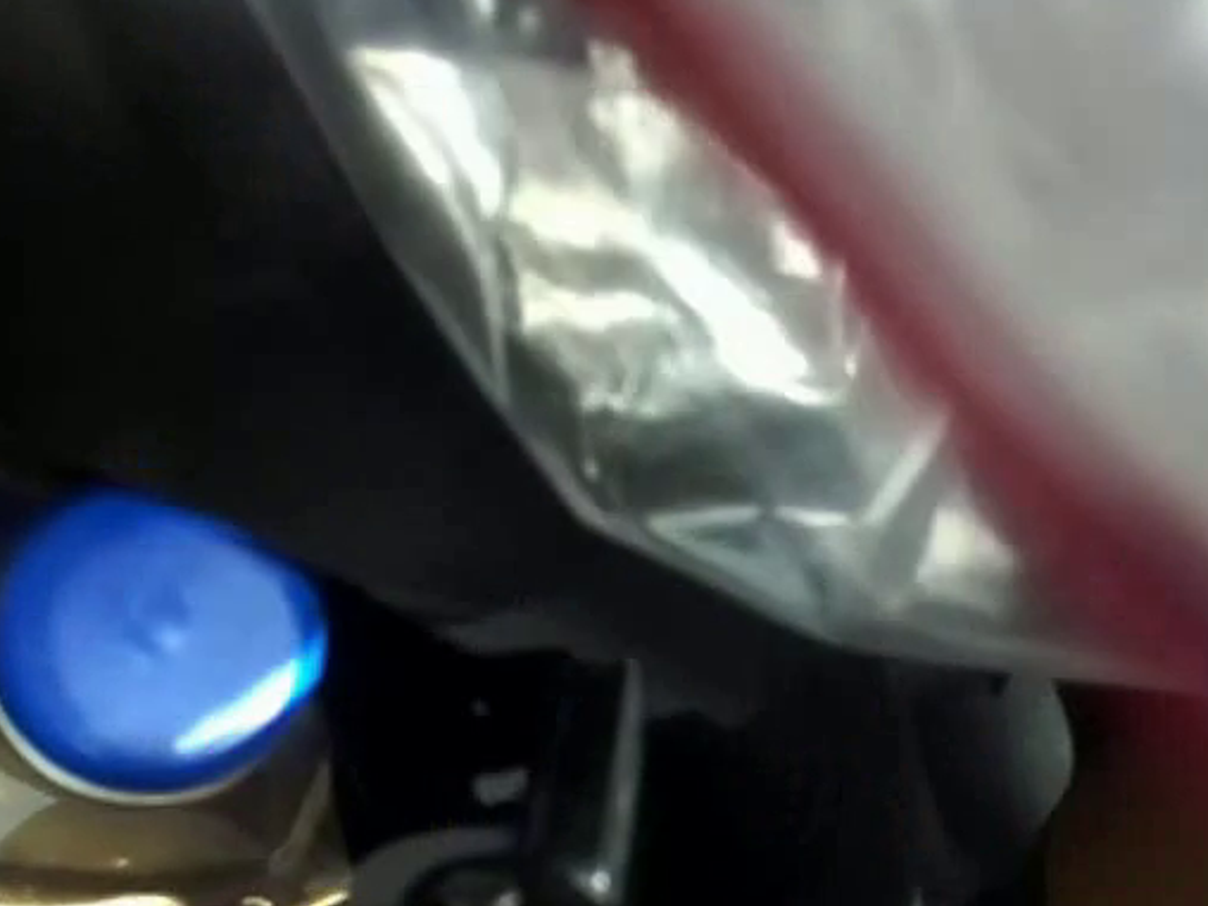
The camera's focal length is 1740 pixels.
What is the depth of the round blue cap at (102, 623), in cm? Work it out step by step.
True span ≈ 3.0 cm
Edge pixels: (10, 562), (275, 739)
Span in the image = sqrt((275 - 10)^2 + (739 - 562)^2) = 319 px
Distance = focal length * true span / span in the image = 1740 * 3.0 / 319 = 16.4 cm
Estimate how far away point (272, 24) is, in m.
0.15
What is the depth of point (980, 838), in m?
0.25
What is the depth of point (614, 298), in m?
0.16
